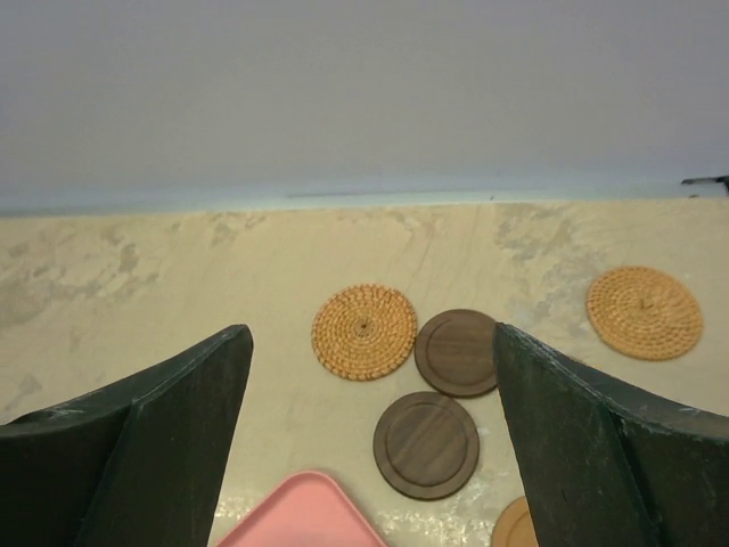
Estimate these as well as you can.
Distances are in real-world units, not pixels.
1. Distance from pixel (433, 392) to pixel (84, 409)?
35.2 centimeters.
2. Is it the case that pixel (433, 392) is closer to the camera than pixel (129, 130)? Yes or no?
Yes.
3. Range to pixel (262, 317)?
48.4 centimeters.
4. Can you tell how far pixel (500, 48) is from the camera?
41.0 centimeters.
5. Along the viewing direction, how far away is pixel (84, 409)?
7.8 centimeters.
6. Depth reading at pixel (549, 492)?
10.2 centimeters.
